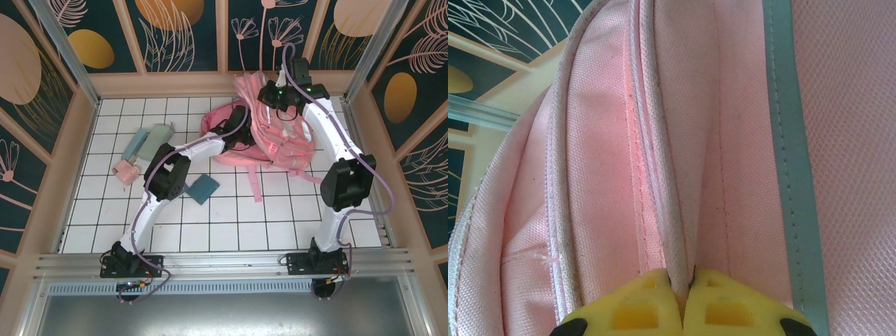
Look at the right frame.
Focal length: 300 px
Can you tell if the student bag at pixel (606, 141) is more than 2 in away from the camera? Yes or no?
Yes.
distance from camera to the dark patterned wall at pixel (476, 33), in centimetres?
Somewhere near 45.2 cm.
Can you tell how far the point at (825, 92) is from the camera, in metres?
That's 0.092 m.
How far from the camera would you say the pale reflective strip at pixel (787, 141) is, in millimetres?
Around 91 mm.
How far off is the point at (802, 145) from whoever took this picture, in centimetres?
The camera is 9.0 cm from the point at (802, 145).
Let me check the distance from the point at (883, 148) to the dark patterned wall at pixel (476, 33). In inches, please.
21.3 in or so.
